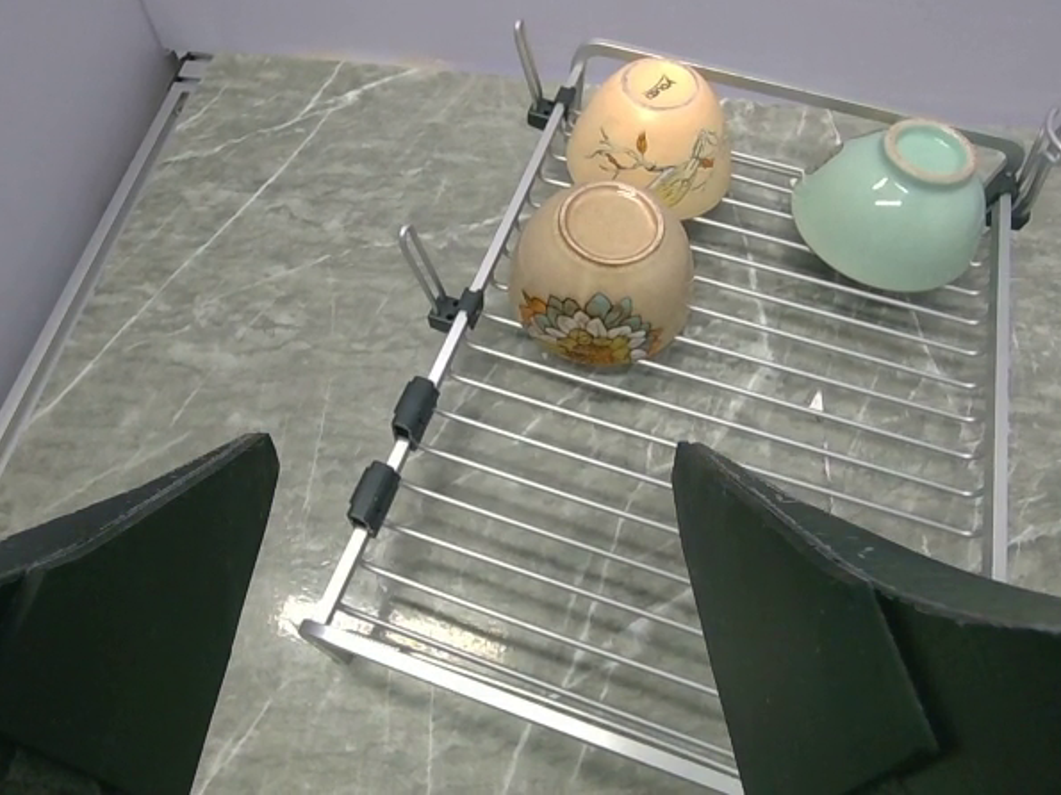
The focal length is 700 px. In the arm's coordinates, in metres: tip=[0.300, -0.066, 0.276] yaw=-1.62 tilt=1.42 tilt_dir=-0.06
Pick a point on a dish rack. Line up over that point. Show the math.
Dish rack: at (521, 581)
Going straight down, the gripper lands at: (471, 653)
Gap right in the image ≈ 0.027 m
Gap up in the image ≈ 0.039 m
Image right, in the arm's axes = (cos(yaw), sin(yaw)) = (cos(-1.62), sin(-1.62)) = (-0.049, -0.999)
Image up, in the arm's axes = (-sin(yaw), cos(yaw)) = (0.999, -0.049)
Move = gap right * image right + gap up * image up = 0.027 * (-0.049, -0.999) + 0.039 * (0.999, -0.049) = (0.038, -0.029) m
Target = tip + move = (0.300, -0.066) + (0.038, -0.029) = (0.338, -0.095) m
Distance to move = sqrt(0.038^2 + (-0.029)^2) = 0.048 m
Lined up before moving (within 0.02 m)? 0.048 >= 0.02, so no
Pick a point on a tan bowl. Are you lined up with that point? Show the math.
Tan bowl: at (603, 261)
Going straight down, the gripper lands at: (471, 653)
Gap right in the image ≈ 0.064 m
Gap up in the image ≈ 0.180 m
Image right, in the arm's axes = (cos(yaw), sin(yaw)) = (cos(-1.62), sin(-1.62)) = (-0.049, -0.999)
Image up, in the arm's axes = (-sin(yaw), cos(yaw)) = (0.999, -0.049)
Move = gap right * image right + gap up * image up = 0.064 * (-0.049, -0.999) + 0.180 * (0.999, -0.049) = (0.177, -0.073) m
Target = tip + move = (0.300, -0.066) + (0.177, -0.073) = (0.477, -0.139) m
Distance to move = sqrt(0.177^2 + (-0.073)^2) = 0.191 m
Lined up (within 0.02 m)? 0.191 >= 0.02, so no
